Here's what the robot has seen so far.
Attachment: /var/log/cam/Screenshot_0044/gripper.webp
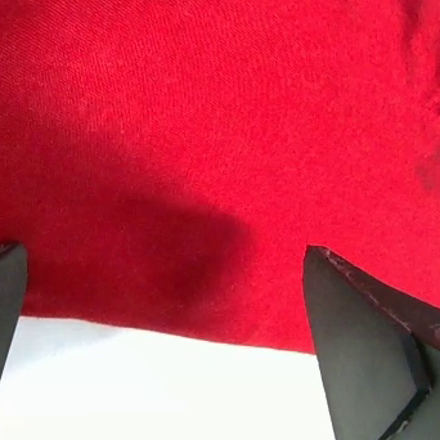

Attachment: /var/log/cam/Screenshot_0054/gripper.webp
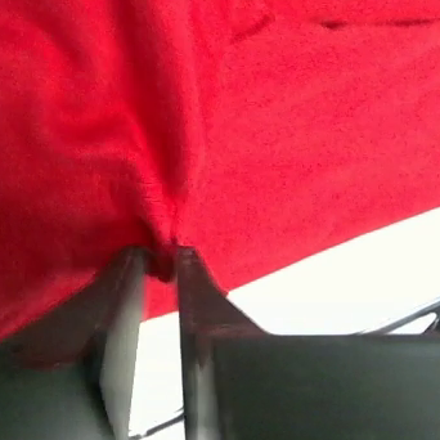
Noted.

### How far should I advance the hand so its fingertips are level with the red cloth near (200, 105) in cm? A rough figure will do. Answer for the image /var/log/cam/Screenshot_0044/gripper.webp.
3 centimeters

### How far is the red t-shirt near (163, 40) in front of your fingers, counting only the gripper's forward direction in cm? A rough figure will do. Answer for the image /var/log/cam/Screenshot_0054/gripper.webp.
3 centimeters

